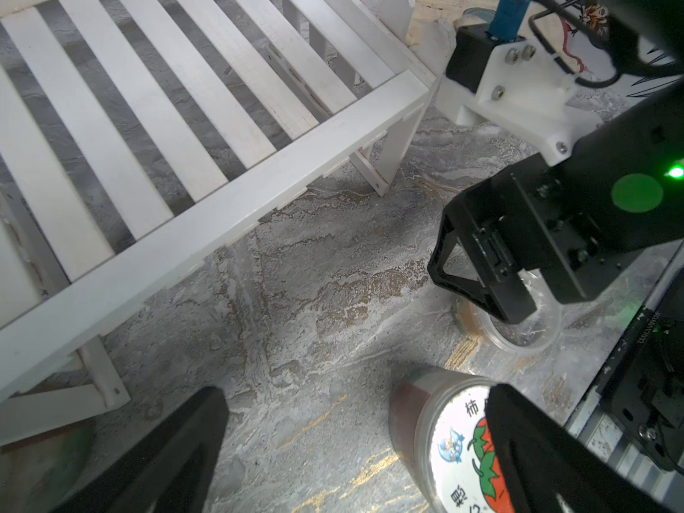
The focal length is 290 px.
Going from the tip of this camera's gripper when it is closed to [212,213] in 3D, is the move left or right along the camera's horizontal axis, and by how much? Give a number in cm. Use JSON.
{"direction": "left", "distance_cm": 6.7}

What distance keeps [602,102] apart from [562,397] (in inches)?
14.37

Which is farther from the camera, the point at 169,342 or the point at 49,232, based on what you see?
the point at 169,342

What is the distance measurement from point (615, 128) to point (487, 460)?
17.8 centimetres

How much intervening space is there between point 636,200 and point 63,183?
27.3 centimetres

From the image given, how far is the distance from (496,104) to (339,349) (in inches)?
8.44

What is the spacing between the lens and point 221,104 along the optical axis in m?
0.167

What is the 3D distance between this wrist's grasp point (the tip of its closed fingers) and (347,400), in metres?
0.173

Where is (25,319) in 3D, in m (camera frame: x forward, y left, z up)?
(0.127, 0.129, -0.024)

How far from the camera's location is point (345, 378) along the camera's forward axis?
0.259 m

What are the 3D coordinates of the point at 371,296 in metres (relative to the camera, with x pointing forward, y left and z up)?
(0.278, -0.029, -0.035)

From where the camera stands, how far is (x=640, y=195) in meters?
0.118

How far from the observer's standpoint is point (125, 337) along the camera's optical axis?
10.12 inches

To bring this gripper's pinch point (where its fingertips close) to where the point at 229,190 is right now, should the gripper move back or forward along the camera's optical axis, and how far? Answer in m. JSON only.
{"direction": "forward", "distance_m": 0.047}

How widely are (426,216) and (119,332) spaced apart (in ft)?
0.981

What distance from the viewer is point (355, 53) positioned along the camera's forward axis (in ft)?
0.600

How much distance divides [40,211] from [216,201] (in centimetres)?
8.5

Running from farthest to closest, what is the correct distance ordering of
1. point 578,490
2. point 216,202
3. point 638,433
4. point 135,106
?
point 638,433
point 135,106
point 216,202
point 578,490

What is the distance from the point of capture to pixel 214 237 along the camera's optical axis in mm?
138

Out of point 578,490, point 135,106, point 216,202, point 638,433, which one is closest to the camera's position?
point 578,490

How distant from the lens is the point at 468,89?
0.167 metres

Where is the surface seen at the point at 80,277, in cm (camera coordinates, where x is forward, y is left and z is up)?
(13.9, 11.9, -0.9)

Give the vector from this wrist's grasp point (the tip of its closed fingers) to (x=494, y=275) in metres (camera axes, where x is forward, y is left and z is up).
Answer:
(0.067, -0.084, 0.035)

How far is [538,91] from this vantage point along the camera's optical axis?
0.155m

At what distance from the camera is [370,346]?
0.267m

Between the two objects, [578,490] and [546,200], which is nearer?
[578,490]

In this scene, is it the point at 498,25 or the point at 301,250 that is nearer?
the point at 498,25
